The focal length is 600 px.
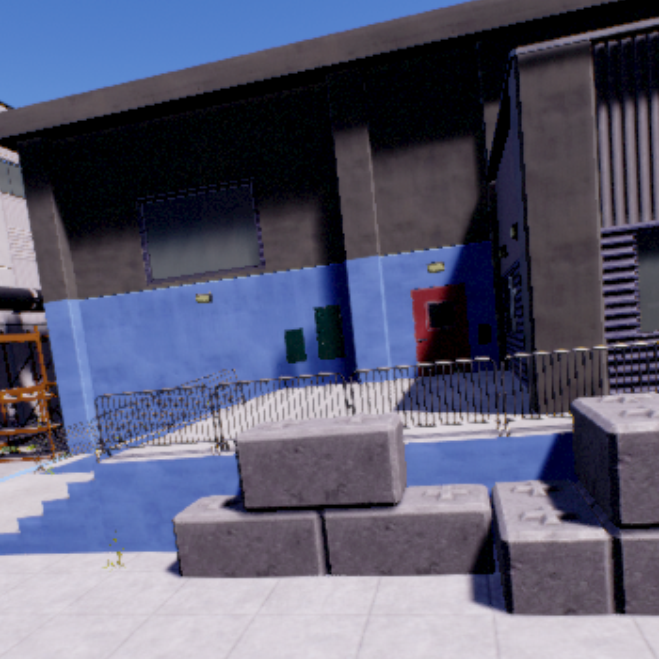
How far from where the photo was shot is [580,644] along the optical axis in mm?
4995

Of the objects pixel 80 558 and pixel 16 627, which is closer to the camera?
pixel 16 627

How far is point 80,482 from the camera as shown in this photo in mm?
8837

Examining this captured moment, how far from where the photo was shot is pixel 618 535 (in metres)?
5.47

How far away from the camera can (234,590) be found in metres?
6.89

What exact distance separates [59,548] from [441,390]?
27.5 ft

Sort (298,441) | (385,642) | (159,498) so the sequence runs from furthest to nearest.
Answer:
(159,498)
(298,441)
(385,642)

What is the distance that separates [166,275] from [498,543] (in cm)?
1520

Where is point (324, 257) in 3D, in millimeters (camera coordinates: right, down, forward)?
(-156, -1992, 18250)

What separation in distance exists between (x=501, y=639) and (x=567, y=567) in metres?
0.94

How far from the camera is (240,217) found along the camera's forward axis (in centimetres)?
1890

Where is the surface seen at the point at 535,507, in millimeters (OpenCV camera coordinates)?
(2236, 1956, 6375)

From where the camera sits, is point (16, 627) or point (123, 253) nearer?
point (16, 627)

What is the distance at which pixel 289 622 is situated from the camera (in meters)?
5.93

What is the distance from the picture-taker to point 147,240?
19.5 m

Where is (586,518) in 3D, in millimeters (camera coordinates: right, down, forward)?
(2566, 1913, 5864)

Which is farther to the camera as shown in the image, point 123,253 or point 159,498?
point 123,253

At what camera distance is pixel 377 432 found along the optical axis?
689 centimetres

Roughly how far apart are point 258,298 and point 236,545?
12.0m

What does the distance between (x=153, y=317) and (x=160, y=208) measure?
3376 mm

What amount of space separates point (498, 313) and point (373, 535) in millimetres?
11018

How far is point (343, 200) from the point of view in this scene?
1760 cm

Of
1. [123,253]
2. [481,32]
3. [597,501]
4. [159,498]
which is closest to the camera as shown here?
[597,501]
